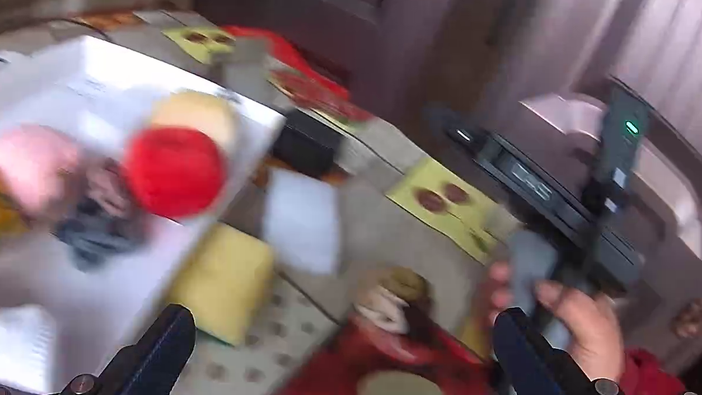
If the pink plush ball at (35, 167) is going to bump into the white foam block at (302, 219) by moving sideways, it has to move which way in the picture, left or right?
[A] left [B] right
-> [B]
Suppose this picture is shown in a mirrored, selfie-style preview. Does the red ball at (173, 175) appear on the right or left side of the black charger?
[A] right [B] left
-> [A]
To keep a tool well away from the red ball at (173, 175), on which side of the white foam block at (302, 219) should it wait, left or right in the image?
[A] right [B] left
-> [A]
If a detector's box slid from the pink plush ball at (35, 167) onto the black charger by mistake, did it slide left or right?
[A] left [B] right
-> [B]
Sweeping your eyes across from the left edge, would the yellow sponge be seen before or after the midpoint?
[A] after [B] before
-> [B]
